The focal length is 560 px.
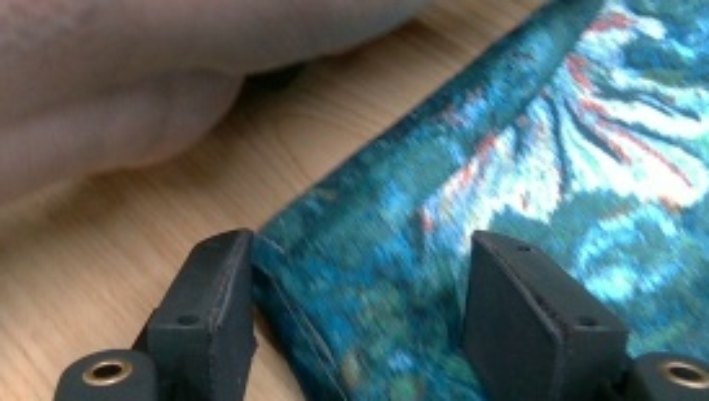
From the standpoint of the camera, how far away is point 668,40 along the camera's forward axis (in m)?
0.15

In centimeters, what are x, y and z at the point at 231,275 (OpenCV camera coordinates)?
(-1.8, 1.1, 8.0)

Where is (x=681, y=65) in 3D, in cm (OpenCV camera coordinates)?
(7.8, -3.2, 14.2)

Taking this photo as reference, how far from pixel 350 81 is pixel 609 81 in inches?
2.46

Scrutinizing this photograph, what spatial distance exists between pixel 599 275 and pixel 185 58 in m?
0.08

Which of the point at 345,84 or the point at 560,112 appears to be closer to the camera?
the point at 560,112

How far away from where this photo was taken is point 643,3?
0.532 ft

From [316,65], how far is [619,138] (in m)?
0.08

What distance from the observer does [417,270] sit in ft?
0.31

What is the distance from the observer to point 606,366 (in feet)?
0.23

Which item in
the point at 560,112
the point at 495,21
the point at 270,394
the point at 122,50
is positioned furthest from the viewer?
the point at 495,21

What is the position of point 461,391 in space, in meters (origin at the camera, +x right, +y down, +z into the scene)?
(0.016, 0.029, 0.086)

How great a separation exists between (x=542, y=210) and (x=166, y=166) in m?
0.08

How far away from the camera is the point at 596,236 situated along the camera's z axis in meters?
0.10

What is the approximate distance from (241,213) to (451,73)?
0.234 feet

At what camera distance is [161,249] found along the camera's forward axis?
0.12m

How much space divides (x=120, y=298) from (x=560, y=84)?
4.14 inches

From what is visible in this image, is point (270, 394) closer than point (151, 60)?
No

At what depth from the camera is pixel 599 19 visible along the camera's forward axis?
0.502 ft

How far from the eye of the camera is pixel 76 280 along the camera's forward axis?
0.11m

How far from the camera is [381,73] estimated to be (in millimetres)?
157

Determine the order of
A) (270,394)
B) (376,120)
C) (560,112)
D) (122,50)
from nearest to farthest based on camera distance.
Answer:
(122,50) < (270,394) < (560,112) < (376,120)

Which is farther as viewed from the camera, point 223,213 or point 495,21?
point 495,21
